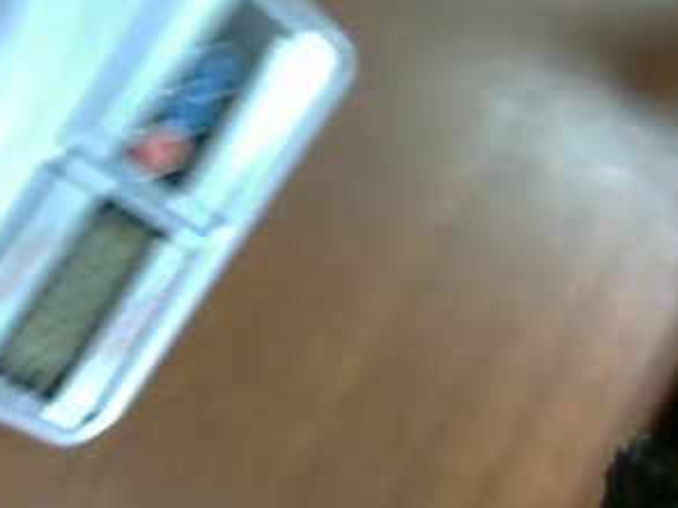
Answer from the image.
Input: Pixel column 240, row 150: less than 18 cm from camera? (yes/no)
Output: no
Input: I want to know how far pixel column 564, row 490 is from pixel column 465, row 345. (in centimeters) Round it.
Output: approx 9 cm
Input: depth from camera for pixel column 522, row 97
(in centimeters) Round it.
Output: It's about 29 cm away.
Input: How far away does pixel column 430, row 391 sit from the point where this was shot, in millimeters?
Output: I'd say 294 mm.
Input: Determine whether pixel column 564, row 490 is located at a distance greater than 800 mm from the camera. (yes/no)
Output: no
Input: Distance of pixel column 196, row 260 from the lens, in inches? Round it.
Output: 9 in, roughly.
